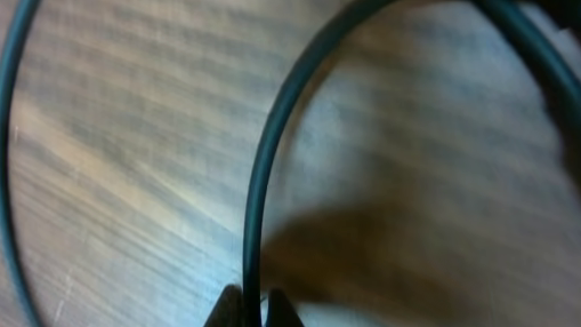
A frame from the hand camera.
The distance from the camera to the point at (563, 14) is 76 mm.
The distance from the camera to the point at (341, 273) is 96 mm.
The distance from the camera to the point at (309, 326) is 101 mm.
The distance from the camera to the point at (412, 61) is 82 mm.
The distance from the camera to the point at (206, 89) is 93 mm.
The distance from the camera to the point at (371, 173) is 89 mm.
